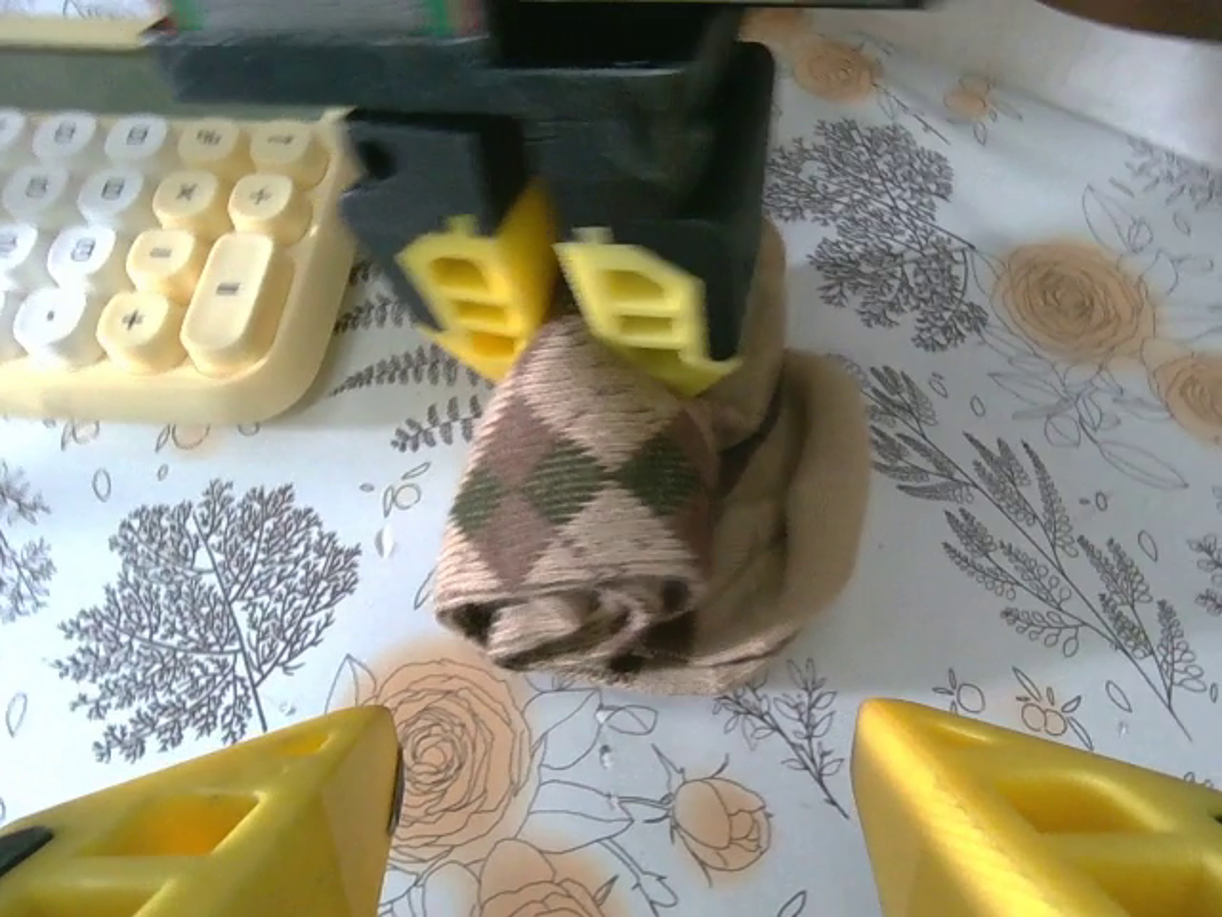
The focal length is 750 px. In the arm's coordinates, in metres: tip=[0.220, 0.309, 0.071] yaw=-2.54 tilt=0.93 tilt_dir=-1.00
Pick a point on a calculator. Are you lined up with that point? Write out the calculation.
Calculator: at (155, 268)
Going straight down, the gripper lands at: (615, 783)
Offset right in the picture ≈ -0.105 m
Offset up in the picture ≈ 0.107 m
Picture right, in the arm's axes = (cos(yaw), sin(yaw)) = (cos(-2.54), sin(-2.54)) = (-0.824, -0.566)
Picture up, in the arm's axes = (-sin(yaw), cos(yaw)) = (0.566, -0.824)
Move = offset right · picture right + offset up · picture up = -0.105 · (-0.824, -0.566) + 0.107 · (0.566, -0.824) = (0.147, -0.029) m
Goal = tip + move = (0.220, 0.309) + (0.147, -0.029) = (0.367, 0.280) m
Distance to move = √(0.147² + (-0.029)²) = 0.150 m
Lined up (within 0.02 m)? 0.150 ≥ 0.02, so no
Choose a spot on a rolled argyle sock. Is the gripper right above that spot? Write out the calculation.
Rolled argyle sock: at (583, 505)
Going straight down, the gripper lands at: (615, 783)
Offset right in the picture ≈ -0.006 m
Offset up in the picture ≈ 0.037 m
Picture right, in the arm's axes = (cos(yaw), sin(yaw)) = (cos(-2.54), sin(-2.54)) = (-0.824, -0.566)
Picture up, in the arm's axes = (-sin(yaw), cos(yaw)) = (0.566, -0.824)
Move = offset right · picture right + offset up · picture up = -0.006 · (-0.824, -0.566) + 0.037 · (0.566, -0.824) = (0.026, -0.027) m
Goal = tip + move = (0.220, 0.309) + (0.026, -0.027) = (0.246, 0.282) m
Distance to move = √(0.026² + (-0.027)²) = 0.037 m
Lined up (within 0.02 m)? 0.037 ≥ 0.02, so no
